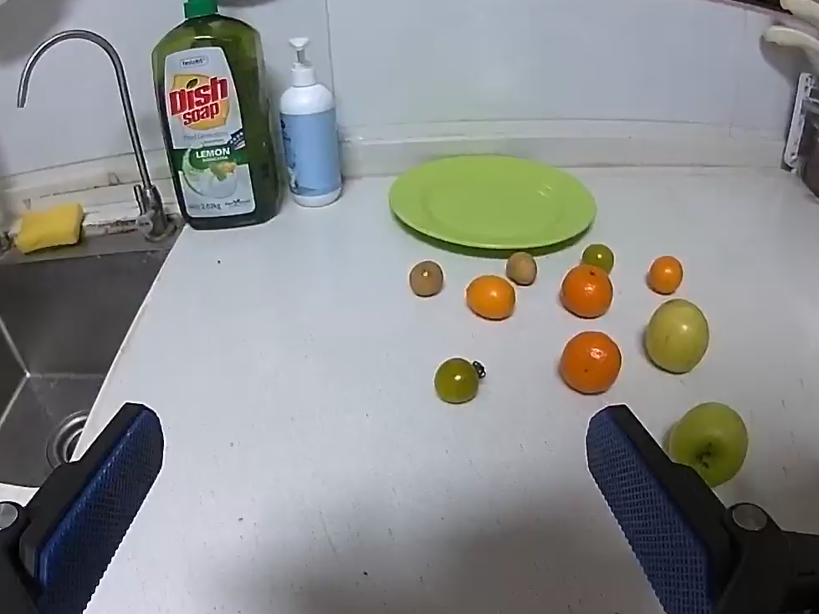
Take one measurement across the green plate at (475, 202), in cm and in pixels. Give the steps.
Actual span ≈ 21.8 cm
Opposite edges: (390, 194), (595, 211)
Span in the image = √((595 - 390)² + (211 - 194)²) = 206 px
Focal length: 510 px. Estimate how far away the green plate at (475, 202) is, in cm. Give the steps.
Depth = focal length · actual span / span in the image = 510 · 21.8 / 206 = 54.0 cm
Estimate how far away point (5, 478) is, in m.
0.49
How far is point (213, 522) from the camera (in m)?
0.25
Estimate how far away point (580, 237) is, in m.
0.49
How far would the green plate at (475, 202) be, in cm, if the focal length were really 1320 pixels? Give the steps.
Depth = focal length · actual span / span in the image = 1320 · 21.8 / 206 = 139.7 cm
